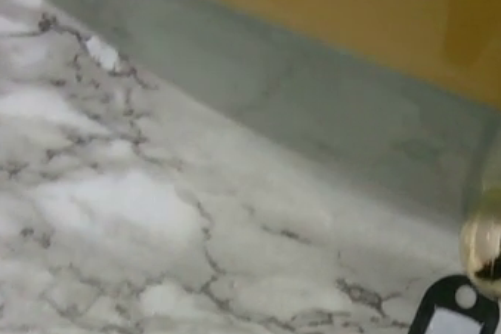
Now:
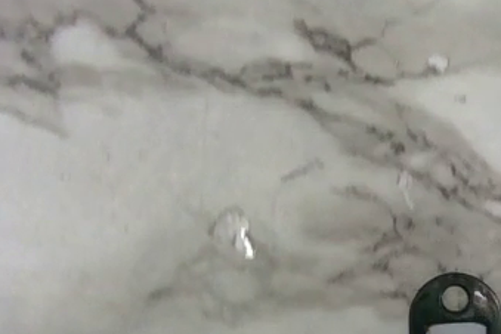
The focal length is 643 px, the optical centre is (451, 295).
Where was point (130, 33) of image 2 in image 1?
[204, 290]
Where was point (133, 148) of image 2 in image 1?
out of view
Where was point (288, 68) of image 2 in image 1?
[330, 316]
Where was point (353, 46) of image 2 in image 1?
[383, 298]
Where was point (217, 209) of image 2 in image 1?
out of view
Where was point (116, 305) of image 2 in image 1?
out of view
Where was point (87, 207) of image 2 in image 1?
out of view
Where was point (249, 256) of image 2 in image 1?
out of view
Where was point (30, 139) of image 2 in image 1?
out of view
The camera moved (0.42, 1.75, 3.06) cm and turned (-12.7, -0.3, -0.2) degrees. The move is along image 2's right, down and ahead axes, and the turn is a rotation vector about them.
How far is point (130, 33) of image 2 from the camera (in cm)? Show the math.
Same point in image 1: (204, 290)
Lens distortion: small
Without the rotation = (204, 290) rotated by (12.7, 0.3, 0.2) degrees = (202, 144)
Shift in y = 144 - 33 = 111 px
Pixels from centre = 144 - 295 = -151 px
Depth = (focal length × move down - pixels from centre × move ahead) / shift = (643 × 1.75 - (-151) × 3.06) / 111 = (1125.25 - (-462.06)) / 111 = 1587.31 / 111 = 14.3 cm
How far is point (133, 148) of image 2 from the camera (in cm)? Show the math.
Same point in image 1: out of view, so can't triangulate
Estimated depth ≈ 14.2 cm
